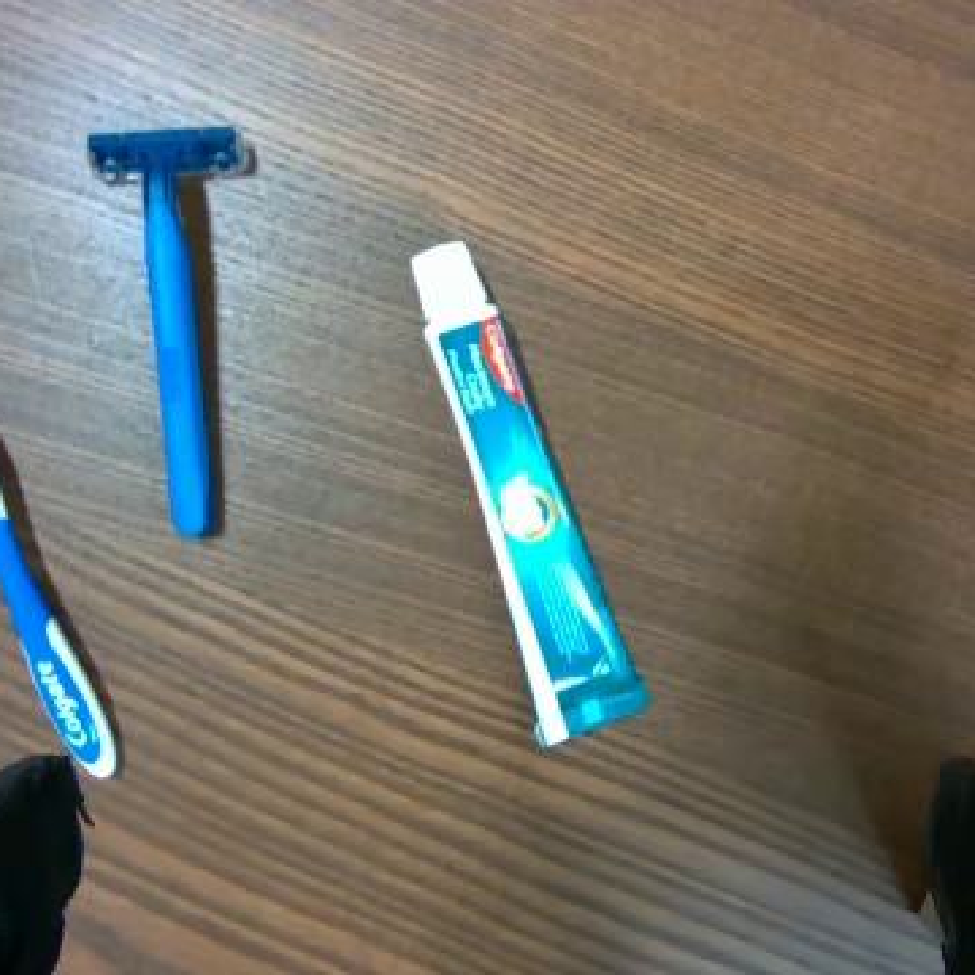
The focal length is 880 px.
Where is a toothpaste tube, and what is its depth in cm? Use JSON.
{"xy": [589, 689], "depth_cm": 25.5}
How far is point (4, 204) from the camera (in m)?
0.248
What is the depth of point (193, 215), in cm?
25.0
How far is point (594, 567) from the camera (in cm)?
26.0
